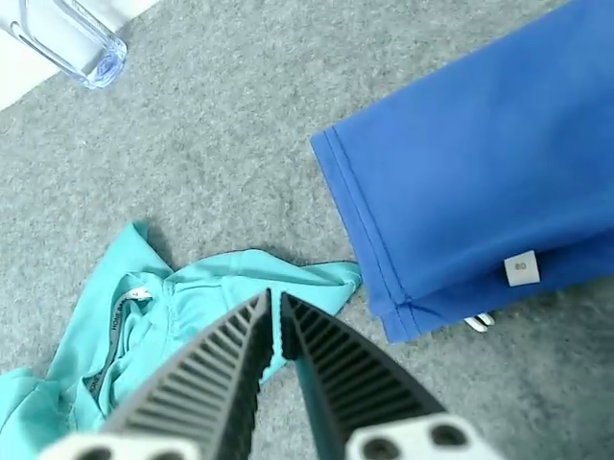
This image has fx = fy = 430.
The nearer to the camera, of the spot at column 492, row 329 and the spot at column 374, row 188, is the spot at column 492, row 329.
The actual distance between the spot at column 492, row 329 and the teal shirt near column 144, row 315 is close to 22.6 centimetres.
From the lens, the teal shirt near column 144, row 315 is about 30.7 centimetres away.
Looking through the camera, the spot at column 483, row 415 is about 21.8 centimetres away.
